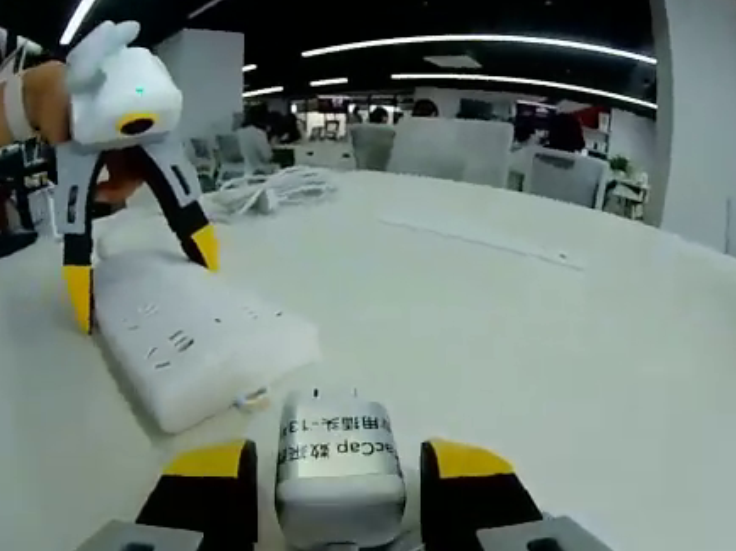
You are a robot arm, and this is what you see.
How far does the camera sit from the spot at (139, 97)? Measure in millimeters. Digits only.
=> 156
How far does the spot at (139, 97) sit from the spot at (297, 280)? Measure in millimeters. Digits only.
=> 182
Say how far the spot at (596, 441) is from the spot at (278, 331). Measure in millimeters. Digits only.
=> 161
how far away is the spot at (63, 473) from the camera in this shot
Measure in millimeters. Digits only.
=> 89
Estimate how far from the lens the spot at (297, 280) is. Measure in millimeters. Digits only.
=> 284
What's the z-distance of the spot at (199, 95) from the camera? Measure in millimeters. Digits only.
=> 3803
